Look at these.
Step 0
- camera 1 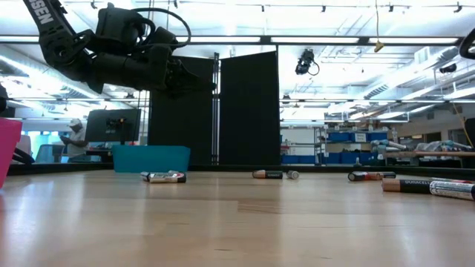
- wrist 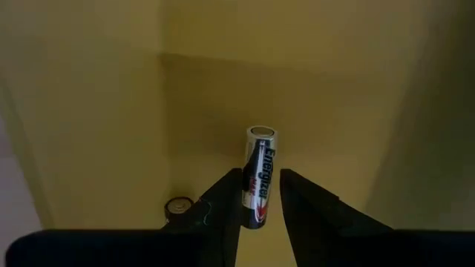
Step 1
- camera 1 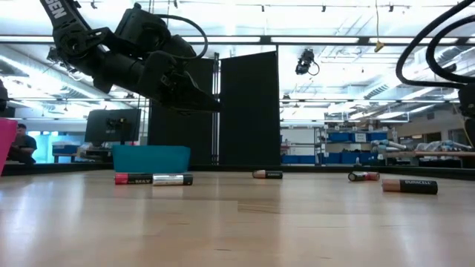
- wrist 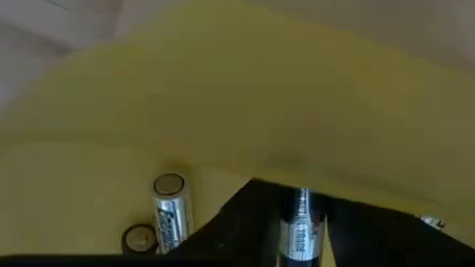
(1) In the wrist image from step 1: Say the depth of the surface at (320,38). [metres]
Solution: 0.093 m.
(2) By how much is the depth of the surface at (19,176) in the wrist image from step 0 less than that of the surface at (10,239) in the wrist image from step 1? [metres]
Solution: 0.060 m.
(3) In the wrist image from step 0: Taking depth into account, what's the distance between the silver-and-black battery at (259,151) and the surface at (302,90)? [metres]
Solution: 0.038 m.
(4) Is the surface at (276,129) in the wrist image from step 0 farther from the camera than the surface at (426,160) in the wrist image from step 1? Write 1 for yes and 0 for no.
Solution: 1
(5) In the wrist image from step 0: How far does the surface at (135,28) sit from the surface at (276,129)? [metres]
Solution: 0.073 m.
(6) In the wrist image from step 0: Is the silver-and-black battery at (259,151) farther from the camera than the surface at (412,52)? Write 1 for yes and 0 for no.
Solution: 0
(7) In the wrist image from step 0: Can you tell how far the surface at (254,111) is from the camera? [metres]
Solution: 0.111 m.
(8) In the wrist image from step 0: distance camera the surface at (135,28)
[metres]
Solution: 0.085 m.
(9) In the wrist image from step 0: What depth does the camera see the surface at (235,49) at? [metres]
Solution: 0.097 m.
